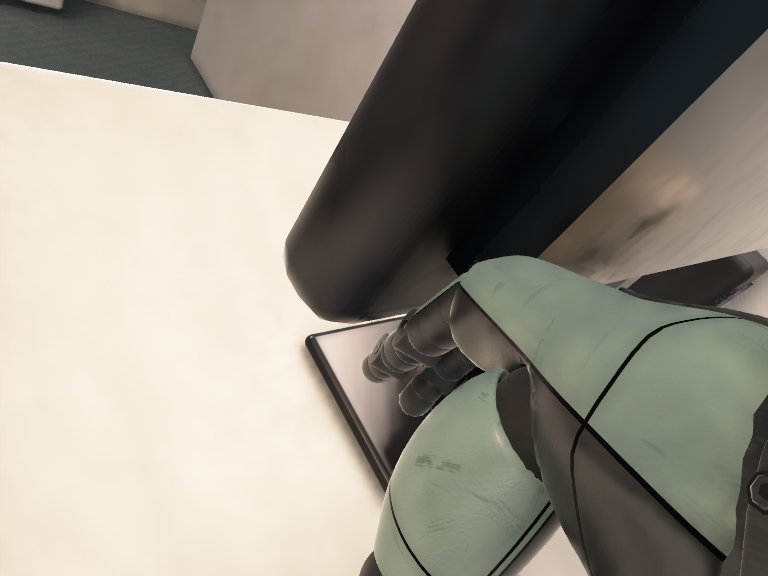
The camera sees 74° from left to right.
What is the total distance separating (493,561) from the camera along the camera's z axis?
8.6cm

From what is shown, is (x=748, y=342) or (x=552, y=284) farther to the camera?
(x=552, y=284)

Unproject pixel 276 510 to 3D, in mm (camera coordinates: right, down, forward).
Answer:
(-77, 159, 362)

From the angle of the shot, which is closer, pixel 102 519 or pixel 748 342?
pixel 748 342

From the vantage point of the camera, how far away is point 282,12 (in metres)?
1.703

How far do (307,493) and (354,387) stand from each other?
0.335 feet

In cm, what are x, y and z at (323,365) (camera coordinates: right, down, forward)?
(-5.5, 7.0, 45.5)

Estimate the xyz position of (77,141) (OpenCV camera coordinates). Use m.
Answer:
(-0.303, -0.145, 0.499)

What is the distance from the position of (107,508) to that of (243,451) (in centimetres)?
9.5

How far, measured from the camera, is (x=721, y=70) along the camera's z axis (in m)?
0.123

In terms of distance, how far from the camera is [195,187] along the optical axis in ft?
1.781

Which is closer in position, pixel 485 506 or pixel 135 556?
pixel 485 506

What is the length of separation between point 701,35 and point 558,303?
8.6 cm

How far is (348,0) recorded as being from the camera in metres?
1.471

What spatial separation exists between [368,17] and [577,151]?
4.801 ft

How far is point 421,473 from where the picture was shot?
9.0cm

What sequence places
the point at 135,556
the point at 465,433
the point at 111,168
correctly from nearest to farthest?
the point at 465,433
the point at 135,556
the point at 111,168

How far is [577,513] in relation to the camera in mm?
68

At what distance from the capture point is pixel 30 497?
294 mm

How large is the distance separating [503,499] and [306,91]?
1731 millimetres

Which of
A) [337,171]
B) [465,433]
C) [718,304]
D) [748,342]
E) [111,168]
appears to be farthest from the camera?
[718,304]

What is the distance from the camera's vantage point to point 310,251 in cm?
18.2

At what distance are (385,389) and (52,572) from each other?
27.3 centimetres
